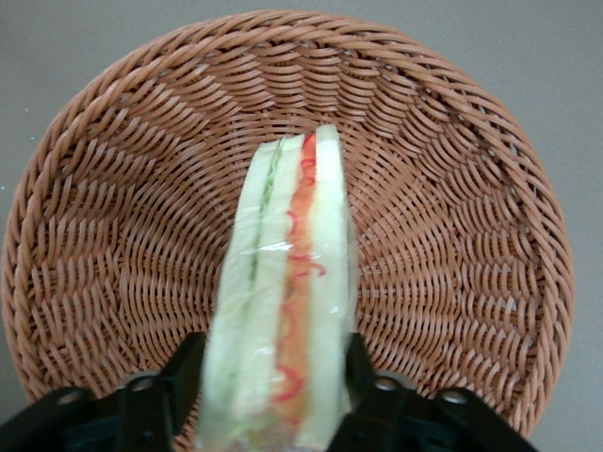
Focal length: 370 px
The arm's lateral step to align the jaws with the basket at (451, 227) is 4.0 inches right.
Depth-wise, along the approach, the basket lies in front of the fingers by 2.5 inches.
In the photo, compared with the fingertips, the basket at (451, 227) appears higher.
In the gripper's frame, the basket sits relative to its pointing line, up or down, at 1.7 inches up.
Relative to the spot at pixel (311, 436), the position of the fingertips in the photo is higher.
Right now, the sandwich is 1.4 inches from the gripper tips.
